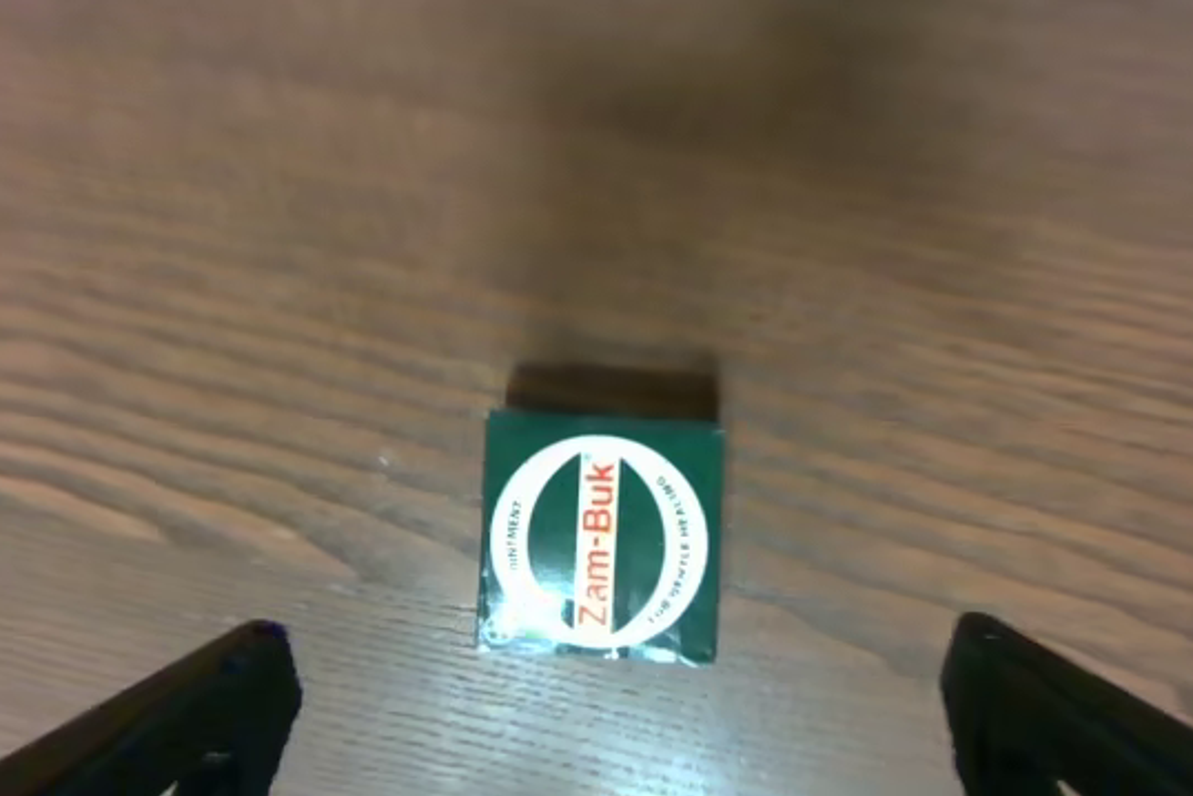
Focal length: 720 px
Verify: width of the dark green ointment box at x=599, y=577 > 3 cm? Yes
